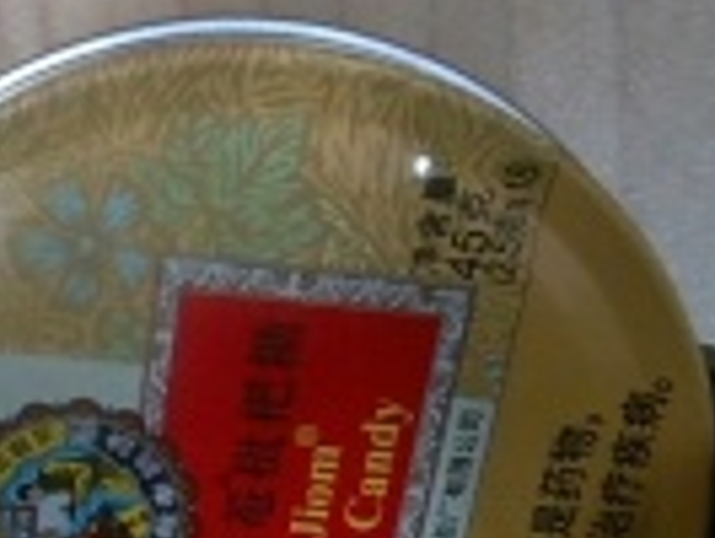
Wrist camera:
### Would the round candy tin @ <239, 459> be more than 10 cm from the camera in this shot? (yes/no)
no

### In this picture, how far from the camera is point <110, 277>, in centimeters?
7 cm

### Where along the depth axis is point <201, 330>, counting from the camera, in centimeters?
8 cm

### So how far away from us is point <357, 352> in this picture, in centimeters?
8 cm

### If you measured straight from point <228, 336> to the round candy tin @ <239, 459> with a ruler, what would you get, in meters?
0.01 m

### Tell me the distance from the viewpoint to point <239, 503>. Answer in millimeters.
79 mm

